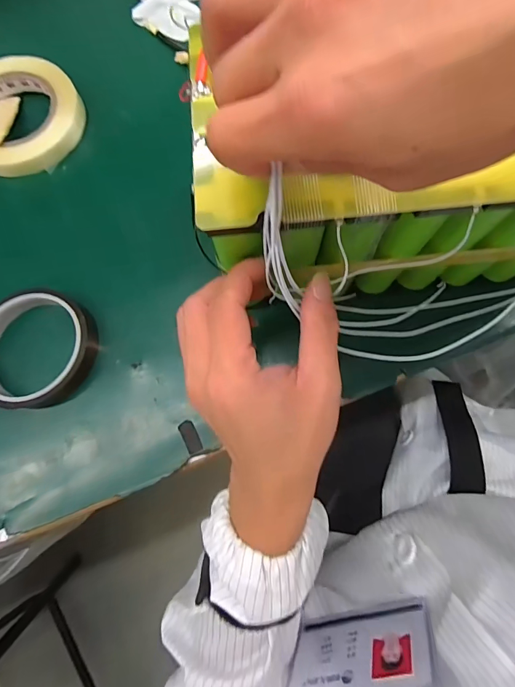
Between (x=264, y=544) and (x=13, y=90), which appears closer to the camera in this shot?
(x=264, y=544)

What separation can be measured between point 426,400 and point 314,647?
0.266 meters

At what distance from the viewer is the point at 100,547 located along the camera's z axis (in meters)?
1.026

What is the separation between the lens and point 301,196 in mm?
176

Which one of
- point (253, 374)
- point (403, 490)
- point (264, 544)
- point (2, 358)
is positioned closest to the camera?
point (253, 374)

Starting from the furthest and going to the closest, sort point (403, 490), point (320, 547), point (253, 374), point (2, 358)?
1. point (403, 490)
2. point (2, 358)
3. point (320, 547)
4. point (253, 374)

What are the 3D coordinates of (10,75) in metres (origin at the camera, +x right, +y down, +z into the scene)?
(-0.245, -0.268, 0.342)

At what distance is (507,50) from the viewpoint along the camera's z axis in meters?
0.077

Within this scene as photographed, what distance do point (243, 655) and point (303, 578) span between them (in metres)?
0.077

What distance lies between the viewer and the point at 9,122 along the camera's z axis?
1.128ft

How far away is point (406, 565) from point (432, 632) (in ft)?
0.153

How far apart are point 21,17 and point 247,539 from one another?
3.531 ft

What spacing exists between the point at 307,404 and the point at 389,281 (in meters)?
0.157

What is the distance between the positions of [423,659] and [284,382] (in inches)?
7.54

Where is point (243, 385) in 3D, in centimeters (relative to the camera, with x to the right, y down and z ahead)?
(-0.6, 1.8, 18.6)

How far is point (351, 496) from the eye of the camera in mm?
431

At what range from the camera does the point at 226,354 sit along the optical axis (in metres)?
0.188

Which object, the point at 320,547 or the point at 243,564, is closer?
the point at 243,564

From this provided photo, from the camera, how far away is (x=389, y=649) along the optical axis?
26.8 cm

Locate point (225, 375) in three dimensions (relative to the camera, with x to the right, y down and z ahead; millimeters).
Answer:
(-15, 13, 185)

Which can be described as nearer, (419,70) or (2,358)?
(419,70)

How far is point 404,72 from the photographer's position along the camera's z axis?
85 millimetres

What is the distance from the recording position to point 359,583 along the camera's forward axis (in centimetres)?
33.6
